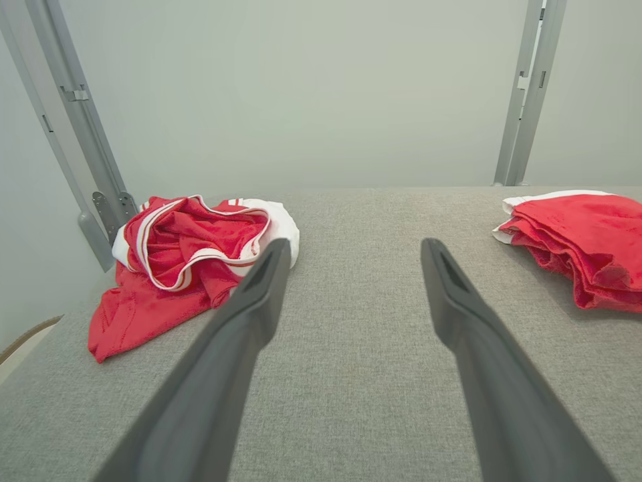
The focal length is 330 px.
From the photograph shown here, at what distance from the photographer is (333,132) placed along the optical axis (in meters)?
0.768

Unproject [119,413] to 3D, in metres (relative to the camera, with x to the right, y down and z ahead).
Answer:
(-0.138, 0.119, 0.233)

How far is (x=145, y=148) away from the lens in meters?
0.830

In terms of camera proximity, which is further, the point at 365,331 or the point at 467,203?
the point at 467,203

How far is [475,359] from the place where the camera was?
2.67 inches

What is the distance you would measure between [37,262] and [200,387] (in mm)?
789

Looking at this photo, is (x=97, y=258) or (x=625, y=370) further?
(x=97, y=258)

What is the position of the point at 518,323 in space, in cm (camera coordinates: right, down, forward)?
(15.9, 6.6, 25.1)

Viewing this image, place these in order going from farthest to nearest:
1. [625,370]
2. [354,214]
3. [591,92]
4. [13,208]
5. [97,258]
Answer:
[97,258] > [591,92] > [13,208] > [354,214] > [625,370]

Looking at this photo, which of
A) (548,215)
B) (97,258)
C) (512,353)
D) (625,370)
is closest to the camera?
(512,353)

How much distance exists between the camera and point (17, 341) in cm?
59.0

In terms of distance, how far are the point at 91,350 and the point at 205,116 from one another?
0.635 m

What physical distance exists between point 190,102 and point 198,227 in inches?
22.55

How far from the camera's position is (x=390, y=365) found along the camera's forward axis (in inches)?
9.31

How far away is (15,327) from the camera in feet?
1.962

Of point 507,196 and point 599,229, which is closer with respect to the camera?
point 599,229

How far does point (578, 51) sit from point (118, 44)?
98.7cm

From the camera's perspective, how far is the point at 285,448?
0.668 feet

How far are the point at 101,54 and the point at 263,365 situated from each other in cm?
81.4

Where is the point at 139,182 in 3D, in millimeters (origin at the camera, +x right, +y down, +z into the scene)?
(-475, -154, 883)

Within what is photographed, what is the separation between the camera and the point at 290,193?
0.511 meters

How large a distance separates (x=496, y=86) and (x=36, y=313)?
1047 millimetres

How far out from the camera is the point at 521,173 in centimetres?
78.1
